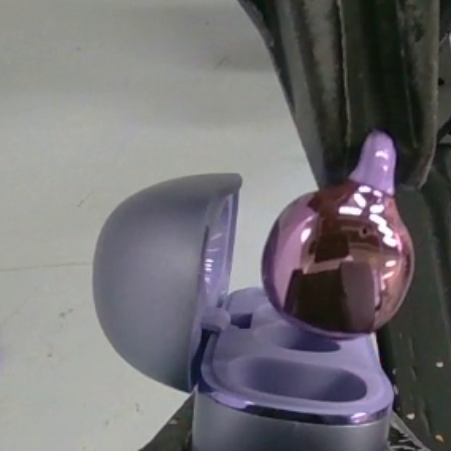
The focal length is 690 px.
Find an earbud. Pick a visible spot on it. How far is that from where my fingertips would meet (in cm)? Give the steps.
Where the fingertips would meet: at (291, 408), depth ≈ 14.9 cm
Earbud: at (337, 256), depth ≈ 8.1 cm
Forward = object depth − fingertip depth = 8.1 − 14.9 = -6.8 cm
Right of the fingertips ≈ 0.6 cm
Down from the fingertips ≈ -2.7 cm
Distance = √(forward² + right² + down²) = √((-6.8)² + 0.6² + (-2.7)²) = 7.3 cm
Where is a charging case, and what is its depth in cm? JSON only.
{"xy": [291, 386], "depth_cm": 8.8}
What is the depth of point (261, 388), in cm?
8.7
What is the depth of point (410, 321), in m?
0.430
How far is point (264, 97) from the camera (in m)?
0.462
